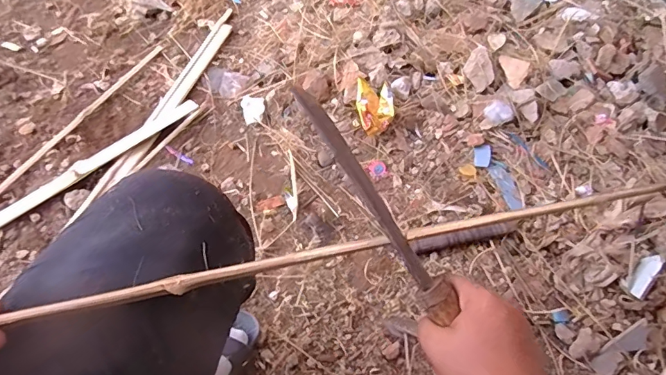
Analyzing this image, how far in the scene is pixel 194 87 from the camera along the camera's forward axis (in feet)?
3.391

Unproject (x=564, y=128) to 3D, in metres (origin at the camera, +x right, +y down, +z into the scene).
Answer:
(0.519, -0.132, 1.005)

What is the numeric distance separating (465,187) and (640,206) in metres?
0.331

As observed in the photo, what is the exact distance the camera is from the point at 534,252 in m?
0.900

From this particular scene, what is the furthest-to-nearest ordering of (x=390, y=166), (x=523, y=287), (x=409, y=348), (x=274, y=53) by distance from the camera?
(x=274, y=53), (x=390, y=166), (x=523, y=287), (x=409, y=348)

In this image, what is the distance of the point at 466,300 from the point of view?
1.253 ft

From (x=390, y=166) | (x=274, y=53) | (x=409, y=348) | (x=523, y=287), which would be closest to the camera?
(x=409, y=348)

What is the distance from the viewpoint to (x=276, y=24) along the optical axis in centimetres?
116.8

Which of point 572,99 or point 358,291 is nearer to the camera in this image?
point 358,291

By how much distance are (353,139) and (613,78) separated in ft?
2.165

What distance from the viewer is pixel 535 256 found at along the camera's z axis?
35.31 inches

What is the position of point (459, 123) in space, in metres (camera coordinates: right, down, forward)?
(0.291, -0.146, 1.027)

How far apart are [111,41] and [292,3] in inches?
18.30

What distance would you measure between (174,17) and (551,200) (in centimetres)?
100.5

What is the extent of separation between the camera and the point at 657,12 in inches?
47.47

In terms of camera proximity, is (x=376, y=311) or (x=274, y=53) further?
(x=274, y=53)

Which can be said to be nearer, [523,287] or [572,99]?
[523,287]

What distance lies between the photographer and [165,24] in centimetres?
114.0

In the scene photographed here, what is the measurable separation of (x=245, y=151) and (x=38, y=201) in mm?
395

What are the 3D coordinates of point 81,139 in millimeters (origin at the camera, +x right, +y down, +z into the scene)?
(-526, -100, 934)

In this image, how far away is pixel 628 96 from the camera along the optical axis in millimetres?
1045

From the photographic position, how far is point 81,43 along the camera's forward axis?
1.071m

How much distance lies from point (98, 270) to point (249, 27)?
0.922m
